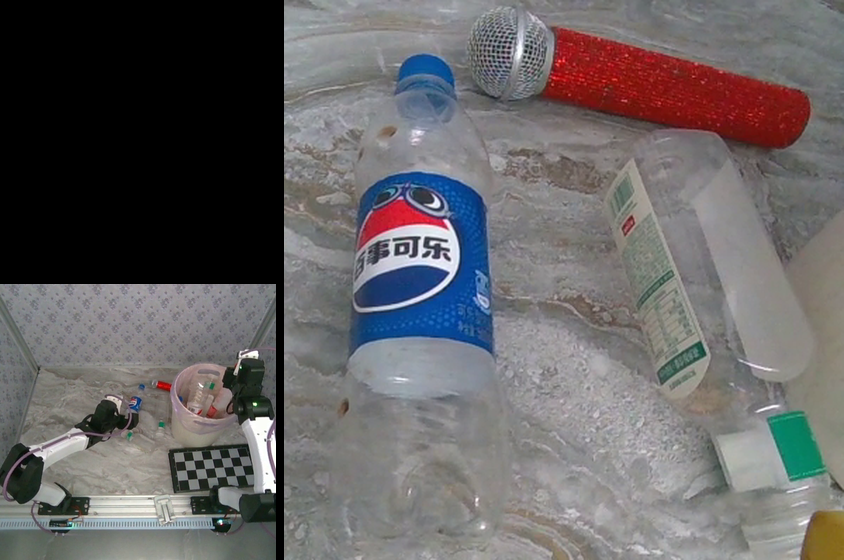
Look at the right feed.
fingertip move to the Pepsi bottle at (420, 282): Left: 38 mm, up: 3 mm, forward: 122 mm.
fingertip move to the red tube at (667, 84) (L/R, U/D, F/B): Right: 87 mm, up: 67 mm, forward: 308 mm.
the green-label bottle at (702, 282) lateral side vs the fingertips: Right.
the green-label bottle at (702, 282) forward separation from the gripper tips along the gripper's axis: 164 mm.
